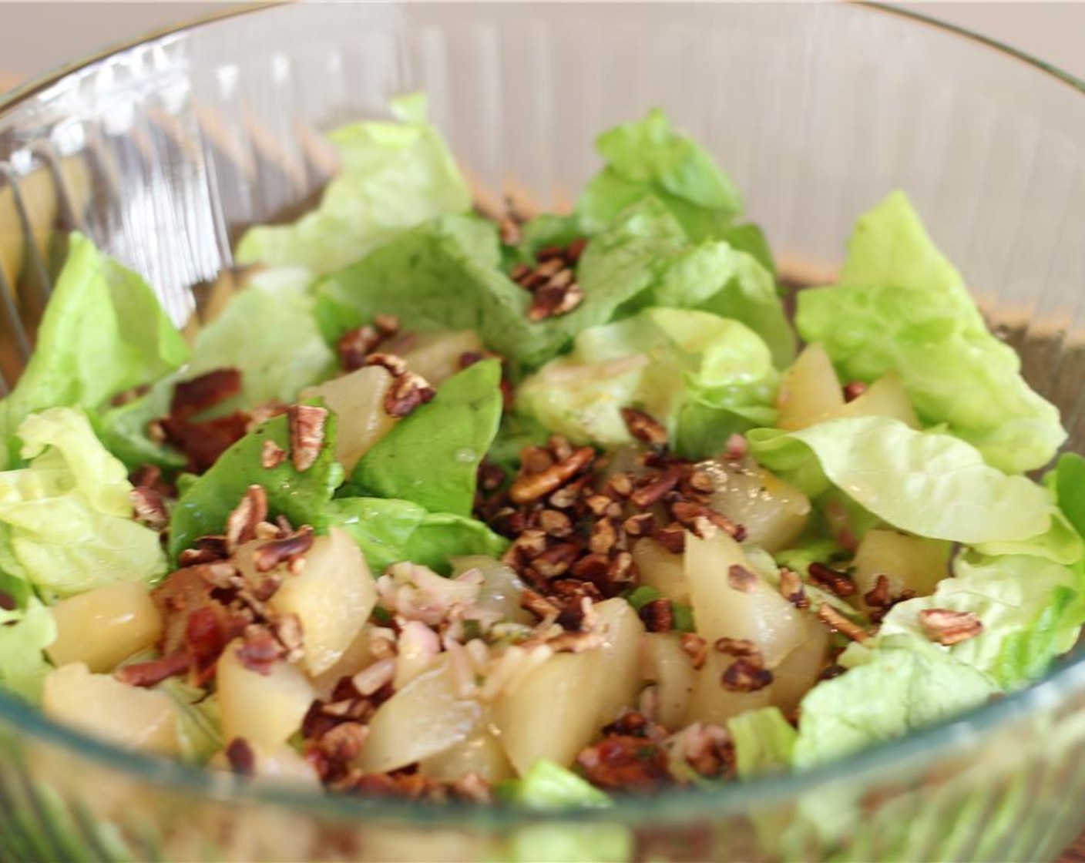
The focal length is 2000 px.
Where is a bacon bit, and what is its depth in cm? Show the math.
Pixel: (625, 764)
Edges: (576, 760), (666, 767)
Span in pixels = sqrt((666 - 576)^2 + (767 - 760)^2) = 90 px
True span: about 1.6 cm
Depth = focal length * true span / span in pixels = 2000 * 1.6 / 90 = 35.6 cm
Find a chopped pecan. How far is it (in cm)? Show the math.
Pixel: (550, 477)
Edges: (511, 497), (595, 451)
Span in pixels = sqrt((595 - 511)^2 + (497 - 451)^2) = 96 px
True span: about 2.1 cm
Depth = focal length * true span / span in pixels = 2000 * 2.1 / 96 = 43.8 cm
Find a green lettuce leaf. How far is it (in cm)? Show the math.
Pixel: (914, 478)
Edges: (753, 432), (1050, 521)
Span in pixels = sqrt((1050 - 753)^2 + (521 - 432)^2) = 310 px
True span: about 6.5 cm
Depth = focal length * true span / span in pixels = 2000 * 6.5 / 310 = 41.9 cm
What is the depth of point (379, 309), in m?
0.492
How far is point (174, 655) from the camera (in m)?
0.384
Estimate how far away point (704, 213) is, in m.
0.502
